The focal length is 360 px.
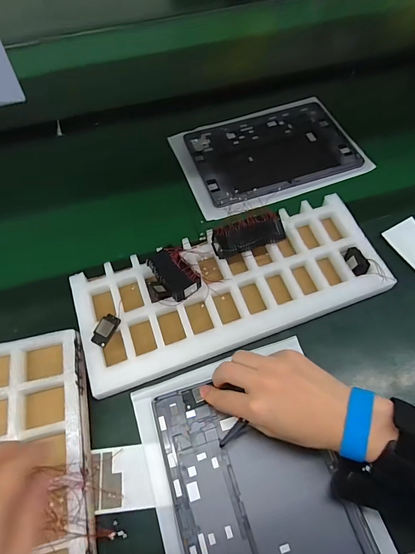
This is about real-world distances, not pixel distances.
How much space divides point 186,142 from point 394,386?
1.537ft

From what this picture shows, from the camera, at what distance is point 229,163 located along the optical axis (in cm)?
57.7

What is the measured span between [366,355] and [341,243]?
141mm

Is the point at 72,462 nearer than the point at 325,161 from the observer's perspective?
Yes

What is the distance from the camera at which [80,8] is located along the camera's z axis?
2086 mm

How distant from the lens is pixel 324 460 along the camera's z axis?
36.3cm

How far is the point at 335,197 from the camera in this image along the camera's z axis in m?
0.488

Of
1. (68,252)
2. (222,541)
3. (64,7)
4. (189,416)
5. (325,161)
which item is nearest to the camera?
(222,541)

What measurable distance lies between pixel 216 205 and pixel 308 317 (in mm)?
217

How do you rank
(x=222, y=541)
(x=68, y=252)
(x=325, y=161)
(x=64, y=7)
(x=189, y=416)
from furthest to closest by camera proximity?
(x=64, y=7) → (x=68, y=252) → (x=325, y=161) → (x=189, y=416) → (x=222, y=541)

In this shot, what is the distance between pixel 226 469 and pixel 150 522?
3.39 inches

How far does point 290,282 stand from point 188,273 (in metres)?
0.128

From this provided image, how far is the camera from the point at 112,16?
84.28 inches

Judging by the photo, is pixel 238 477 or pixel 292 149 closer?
pixel 238 477

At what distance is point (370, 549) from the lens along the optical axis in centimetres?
32.2

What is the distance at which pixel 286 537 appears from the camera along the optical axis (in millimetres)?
332

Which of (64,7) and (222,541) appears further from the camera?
(64,7)

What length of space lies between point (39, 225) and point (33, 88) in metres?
0.254

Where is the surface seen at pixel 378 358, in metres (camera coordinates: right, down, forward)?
(0.198, 0.094, 0.412)

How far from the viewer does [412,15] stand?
108.1 cm

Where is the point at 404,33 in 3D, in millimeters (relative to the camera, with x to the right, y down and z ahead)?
(632, -779, 1141)

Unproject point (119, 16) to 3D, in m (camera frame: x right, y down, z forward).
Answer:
(-0.526, -1.564, 2.139)

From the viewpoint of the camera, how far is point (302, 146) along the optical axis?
589 mm
